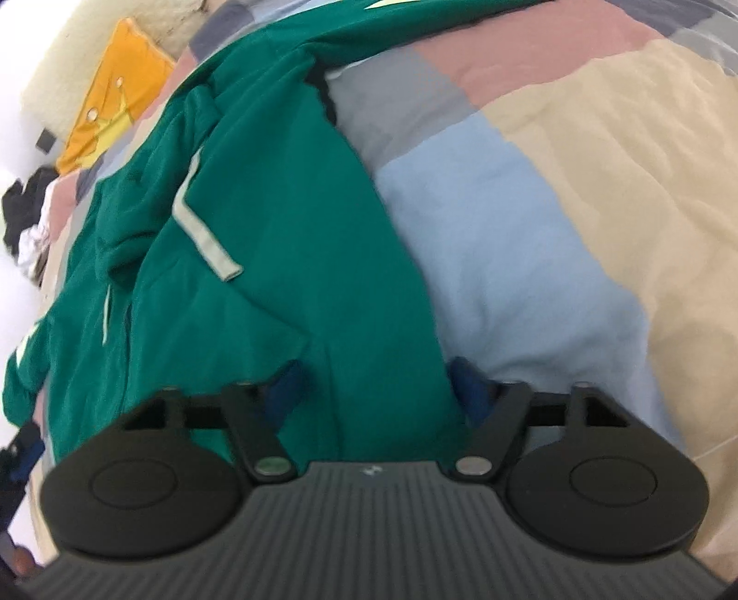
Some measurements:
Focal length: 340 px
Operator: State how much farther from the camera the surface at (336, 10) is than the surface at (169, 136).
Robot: 0.052 metres.
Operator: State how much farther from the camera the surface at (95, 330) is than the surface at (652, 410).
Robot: 0.214 metres.
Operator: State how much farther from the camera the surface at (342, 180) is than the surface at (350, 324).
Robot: 0.036 metres.
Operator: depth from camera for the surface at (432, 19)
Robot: 0.281 metres.
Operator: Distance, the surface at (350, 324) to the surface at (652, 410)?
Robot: 0.148 metres.
